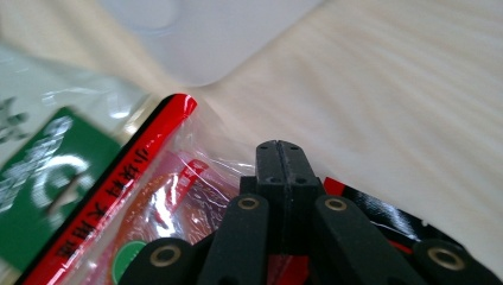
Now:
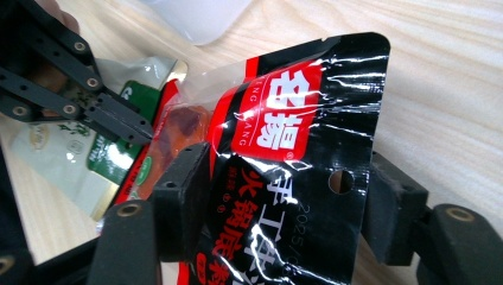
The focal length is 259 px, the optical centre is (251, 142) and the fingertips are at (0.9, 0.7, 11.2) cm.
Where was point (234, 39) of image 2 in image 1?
[234, 89]
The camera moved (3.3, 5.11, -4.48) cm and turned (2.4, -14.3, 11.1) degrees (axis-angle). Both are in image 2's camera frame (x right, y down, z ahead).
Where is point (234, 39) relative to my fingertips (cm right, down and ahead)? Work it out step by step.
In image 1: (234, 89)
Lens distortion: small
Corrected for the turn = (234, 89) rotated by (-2.4, 14.3, -11.1) degrees = (290, 98)
Disparity in y = 98 - 39 = 59 px
Pixels from centre = 98 - 142 = -44 px
Depth = (focal length * move down - pixels from centre * move ahead) / disparity = (259 * 5.11 - (-44) * (-4.48)) / 59 = (1323.49 - 197.12) / 59 = 1126.37 / 59 = 19.1 cm
Right of the camera = (x - centre x) * depth / focal length = (234 - 251) * 19.1 / 259 = -1.3 cm
Down from the camera = (y - centre y) * depth / focal length = (39 - 142) * 19.1 / 259 = -7.6 cm
From the fingertips = (right, down, depth) - fingertips = (-1.3, -7.6, 19.1) - (0.9, 0.7, 11.2) = (-2.2, -8.3, 7.9) cm
Between the fingers? no
